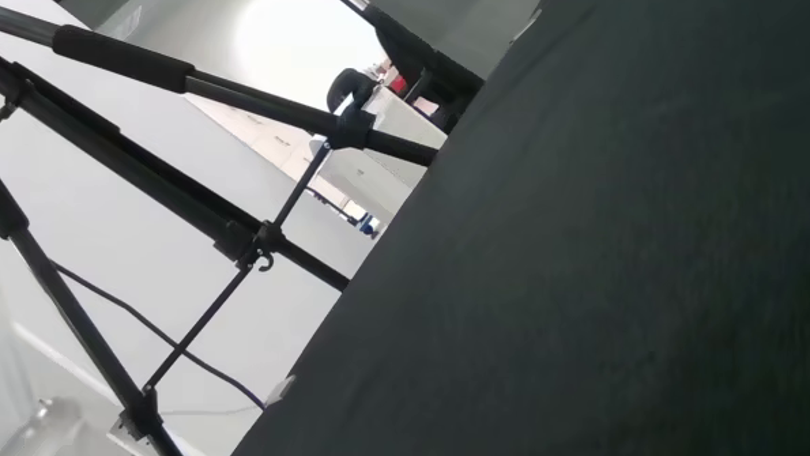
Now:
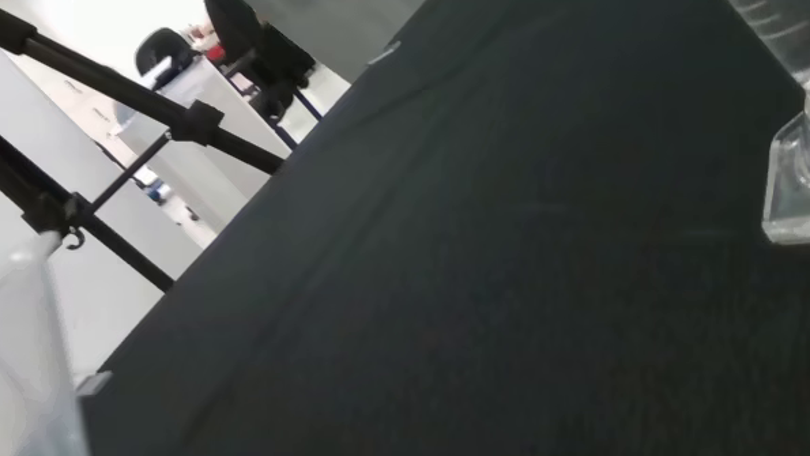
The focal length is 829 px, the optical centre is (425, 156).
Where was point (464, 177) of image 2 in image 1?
[595, 107]
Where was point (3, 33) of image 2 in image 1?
[165, 75]
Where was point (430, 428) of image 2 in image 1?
[554, 362]
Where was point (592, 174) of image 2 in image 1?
[724, 57]
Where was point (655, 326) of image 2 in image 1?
[795, 190]
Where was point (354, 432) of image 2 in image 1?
[483, 383]
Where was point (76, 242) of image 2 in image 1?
[267, 264]
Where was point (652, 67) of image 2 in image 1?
out of view
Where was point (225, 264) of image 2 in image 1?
[387, 256]
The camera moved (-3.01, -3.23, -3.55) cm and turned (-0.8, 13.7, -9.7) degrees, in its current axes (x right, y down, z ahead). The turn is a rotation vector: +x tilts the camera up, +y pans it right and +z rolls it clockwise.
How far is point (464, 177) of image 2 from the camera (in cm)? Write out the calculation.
Match in image 1: (595, 107)
Lens distortion: small
Without the rotation = (595, 107) rotated by (0.8, -13.7, 9.7) degrees = (402, 109)
Disparity in y = 109 - 177 = -68 px
Pixels from centre = 109 - 156 = -47 px
Depth = (focal length * move down - pixels from centre * move ahead) / disparity = (829 * (-3.23) - (-47) * (-3.55)) / (-68) = (-2677.67 - 166.85) / (-68) = -2844.52 / (-68) = 41.8 cm
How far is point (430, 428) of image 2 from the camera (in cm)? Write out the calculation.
Match in image 1: (554, 362)
Lens distortion: small
Without the rotation = (554, 362) rotated by (0.8, -13.7, 9.7) degrees = (320, 351)
Disparity in x = 320 - 430 = -110 px
Pixels from centre = 320 - 425 = -105 px
Depth = (focal length * move right - pixels from centre * move ahead) / disparity = (829 * (-3.01) - (-105) * (-3.55)) / (-110) = (-2495.29 - 372.75) / (-110) = -2868.04 / (-110) = 26.1 cm
